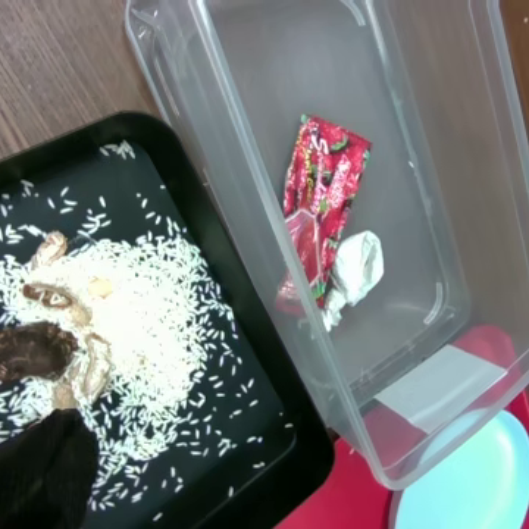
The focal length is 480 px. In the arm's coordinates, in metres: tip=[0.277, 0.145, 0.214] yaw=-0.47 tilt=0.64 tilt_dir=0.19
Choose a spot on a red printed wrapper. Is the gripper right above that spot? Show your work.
Red printed wrapper: pixel (331, 149)
Where the gripper would land: (134, 291)
Gap right in the image ≈ 0.130 m
Gap up in the image ≈ 0.094 m
Image right, in the arm's axes = (cos(yaw), sin(yaw)) = (cos(-0.47), sin(-0.47)) = (0.892, -0.453)
Image up, in the arm's axes = (-sin(yaw), cos(yaw)) = (0.453, 0.892)
Move = gap right × image right + gap up × image up = 0.130 × (0.892, -0.453) + 0.094 × (0.453, 0.892) = (0.159, 0.025) m
New position = tip + move = (0.277, 0.145) + (0.159, 0.025) = (0.436, 0.170) m
Length of the move = √(0.159² + 0.025²) = 0.161 m
Lined up (within 0.02 m)? 0.161 ≥ 0.02, so no
